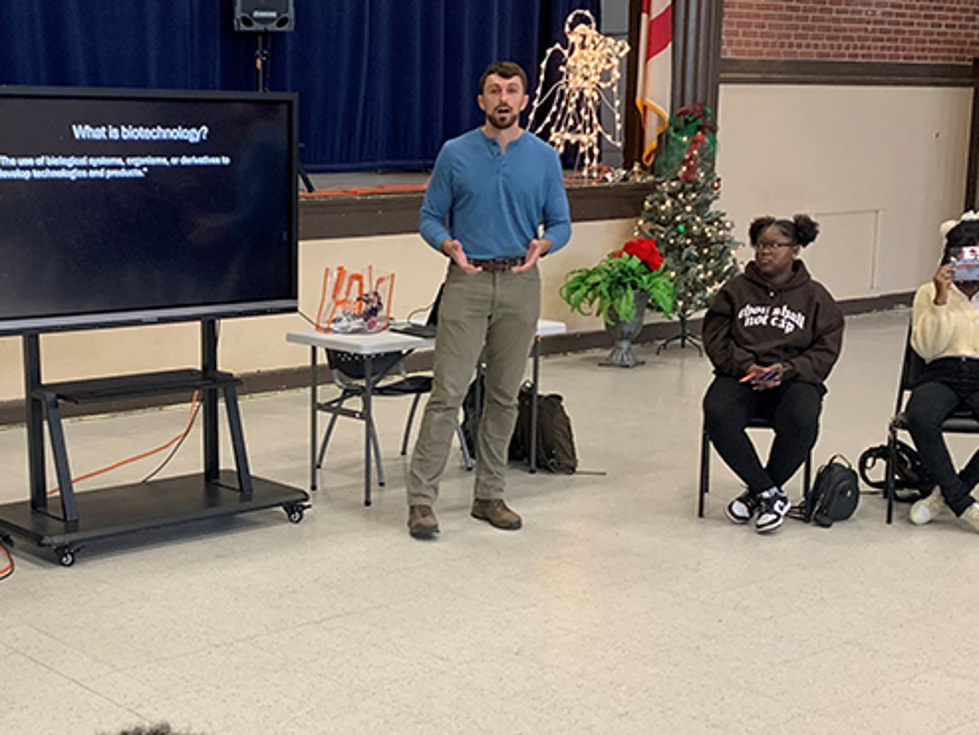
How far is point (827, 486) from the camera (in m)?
4.97
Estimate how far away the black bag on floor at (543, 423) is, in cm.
579.3
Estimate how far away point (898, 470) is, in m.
5.18
